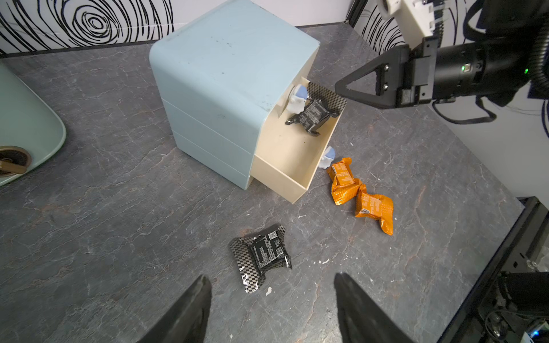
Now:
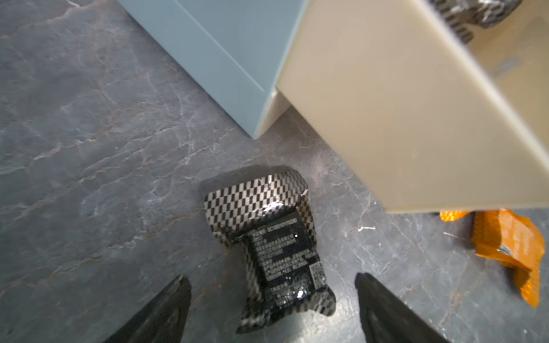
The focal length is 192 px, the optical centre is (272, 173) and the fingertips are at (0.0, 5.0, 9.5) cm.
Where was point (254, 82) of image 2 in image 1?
[241, 173]
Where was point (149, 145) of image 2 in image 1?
[204, 202]
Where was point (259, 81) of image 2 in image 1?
[243, 173]
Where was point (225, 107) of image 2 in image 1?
[230, 179]
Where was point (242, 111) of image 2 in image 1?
[238, 181]
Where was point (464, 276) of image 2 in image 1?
[354, 228]
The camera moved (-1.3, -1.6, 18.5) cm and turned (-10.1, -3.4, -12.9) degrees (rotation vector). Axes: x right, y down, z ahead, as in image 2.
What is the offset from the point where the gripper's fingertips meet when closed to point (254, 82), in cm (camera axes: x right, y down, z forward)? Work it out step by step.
Same point in image 1: (241, 173)
Lens distortion: small, but non-square pixels can throw off triangulation
Depth ≈ 8.4 cm
Right of the camera ≈ -0.8 cm
Down from the camera ≈ -3.7 cm
From the fingertips = (right, down, depth) − fingertips = (-0.8, -3.7, 8.4) − (0.0, 5.0, 9.5) = (-0.8, -8.7, -1.1) cm
Between the fingers? no
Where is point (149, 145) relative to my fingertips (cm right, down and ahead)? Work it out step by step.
Same point in image 1: (204, 202)
Lens distortion: small
With the camera's turn undone = (204, 202) rotated by (10.1, 3.4, 12.9) degrees = (216, 154)
Shift in x = 216 − 149 = 67 px
Pixels from centre = 216 − 272 = -56 px
Depth = (focal length × move right − pixels from centre × move ahead) / shift = (192 × (-1.3) − (-56) × 18.5) / 67 = (-249.6 − (-1036)) / 67 = 786.4 / 67 = 11.7 cm
Right of the camera = (x − centre x) × depth / focal length = (149 − 272) × 11.7 / 192 = -7.5 cm
Down from the camera = (y − centre y) × depth / focal length = (145 − 173) × 11.7 / 192 = -1.7 cm
From the fingertips = (right, down, depth) − fingertips = (-7.5, -1.7, 11.7) − (0.0, 5.0, 9.5) = (-7.5, -6.7, 2.2) cm
Between the fingers? no
